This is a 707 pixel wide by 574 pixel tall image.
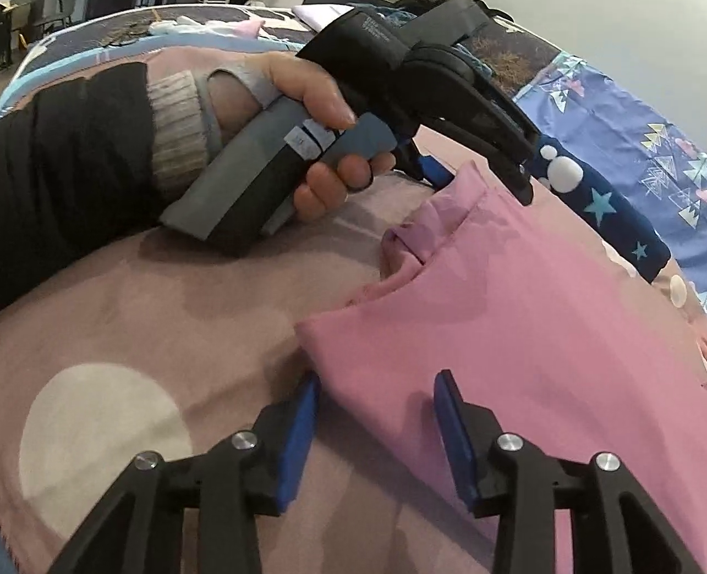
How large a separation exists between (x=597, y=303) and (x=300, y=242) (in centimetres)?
22.5

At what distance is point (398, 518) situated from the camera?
9.3 centimetres

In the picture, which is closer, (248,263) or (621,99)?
(248,263)

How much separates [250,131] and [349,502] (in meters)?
0.156

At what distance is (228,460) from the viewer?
0.069 meters

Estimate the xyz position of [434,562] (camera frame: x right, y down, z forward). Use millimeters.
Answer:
(26, 95, 84)

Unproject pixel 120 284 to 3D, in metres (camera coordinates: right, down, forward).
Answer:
(-0.098, -0.001, 0.117)

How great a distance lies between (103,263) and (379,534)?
0.506ft

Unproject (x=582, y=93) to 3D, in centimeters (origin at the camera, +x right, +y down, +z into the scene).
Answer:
(79.5, -69.7, 83.5)

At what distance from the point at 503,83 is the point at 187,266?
4.195ft

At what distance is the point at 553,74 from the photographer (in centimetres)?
87.6

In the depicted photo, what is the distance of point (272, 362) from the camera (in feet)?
0.392

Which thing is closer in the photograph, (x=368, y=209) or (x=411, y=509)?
(x=411, y=509)

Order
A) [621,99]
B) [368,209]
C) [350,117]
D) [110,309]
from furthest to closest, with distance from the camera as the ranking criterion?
[621,99] > [368,209] > [350,117] > [110,309]

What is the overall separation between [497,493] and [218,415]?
85mm

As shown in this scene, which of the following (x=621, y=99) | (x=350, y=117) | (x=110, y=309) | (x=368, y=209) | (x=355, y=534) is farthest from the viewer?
(x=621, y=99)

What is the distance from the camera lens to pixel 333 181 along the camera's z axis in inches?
5.98

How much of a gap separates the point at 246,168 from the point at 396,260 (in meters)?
0.087

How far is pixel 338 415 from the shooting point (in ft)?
0.378

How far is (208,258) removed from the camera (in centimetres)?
14.1

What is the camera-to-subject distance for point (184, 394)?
0.099 meters

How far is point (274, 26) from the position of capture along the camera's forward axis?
1.896 ft

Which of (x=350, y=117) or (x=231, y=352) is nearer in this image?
(x=231, y=352)
